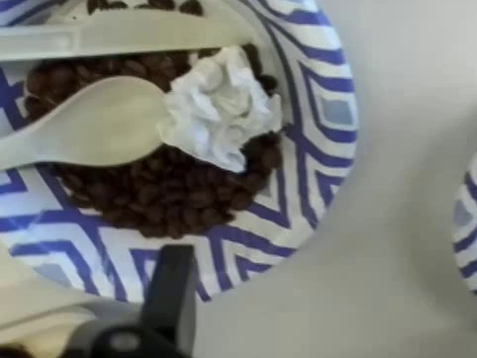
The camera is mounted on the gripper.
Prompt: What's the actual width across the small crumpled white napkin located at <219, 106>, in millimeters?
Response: 36 millimeters

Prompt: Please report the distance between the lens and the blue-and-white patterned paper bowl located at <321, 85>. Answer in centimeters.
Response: 25.6 centimeters

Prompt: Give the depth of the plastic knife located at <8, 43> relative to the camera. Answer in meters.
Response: 0.243 meters

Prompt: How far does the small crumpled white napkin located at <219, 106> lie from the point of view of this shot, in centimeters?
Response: 26.7 centimeters

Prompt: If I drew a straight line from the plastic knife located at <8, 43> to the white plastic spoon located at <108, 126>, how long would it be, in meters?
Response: 0.051 meters

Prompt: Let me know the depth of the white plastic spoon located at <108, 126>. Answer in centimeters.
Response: 27.9 centimeters

